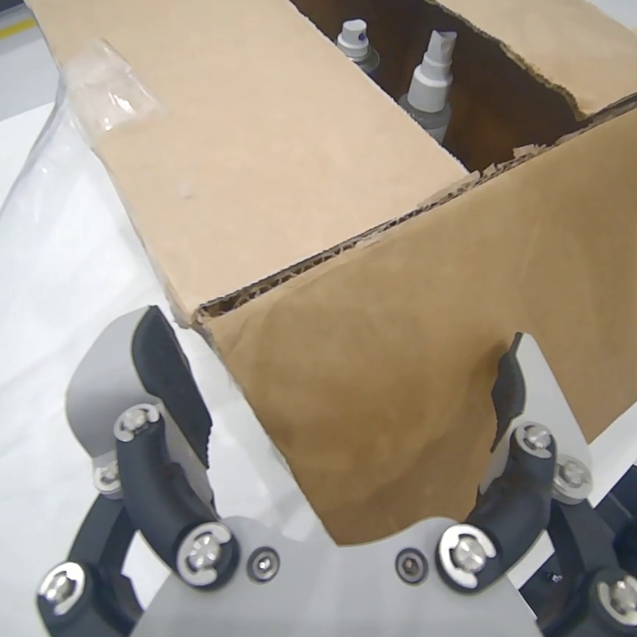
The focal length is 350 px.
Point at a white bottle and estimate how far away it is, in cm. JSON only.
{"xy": [353, 39], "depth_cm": 24.3}
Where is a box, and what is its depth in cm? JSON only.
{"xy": [360, 270], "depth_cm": 10.7}
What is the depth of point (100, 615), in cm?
5.9
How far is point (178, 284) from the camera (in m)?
0.102
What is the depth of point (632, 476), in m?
0.503
